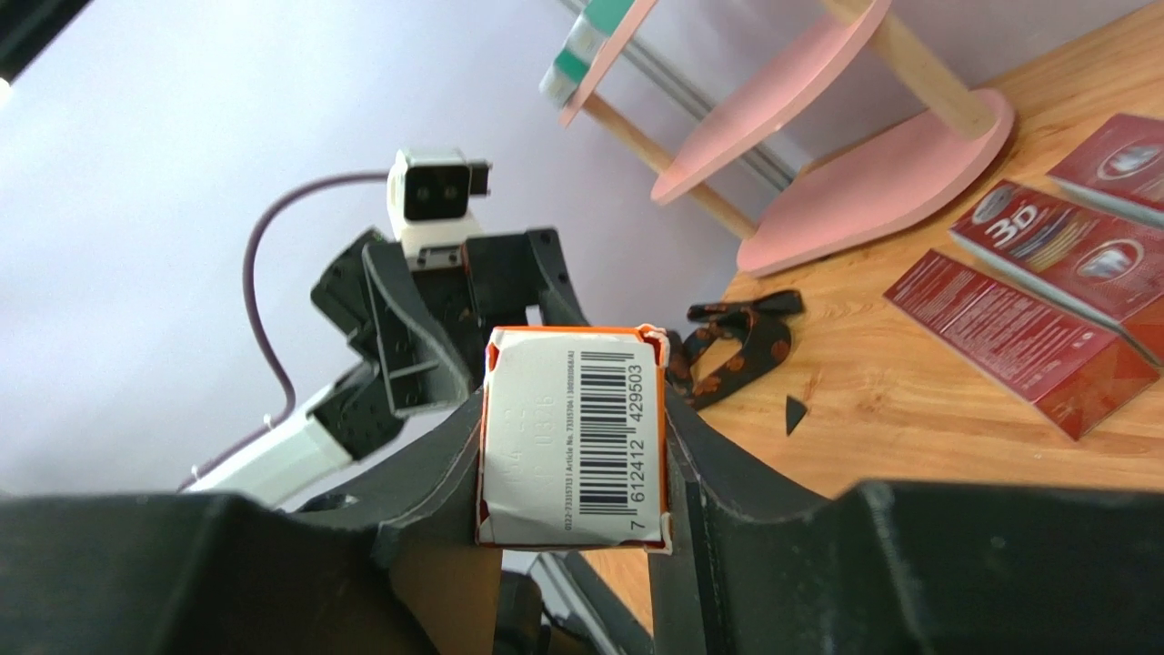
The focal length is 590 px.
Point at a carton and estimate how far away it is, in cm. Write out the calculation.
Pixel: (1052, 356)
Edges: (991, 377), (1046, 302)
Apparent span = √((1046 - 991)² + (377 - 302)²) = 93 px
Physical span ≈ 5.8 cm
Distance = focal length · physical span / apparent span = 590 · 5.8 / 93 = 36.8 cm
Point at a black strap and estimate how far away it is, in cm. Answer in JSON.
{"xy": [749, 321], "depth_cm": 69.6}
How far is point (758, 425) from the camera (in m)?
0.622
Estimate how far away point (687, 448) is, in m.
0.096
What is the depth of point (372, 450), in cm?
44.8
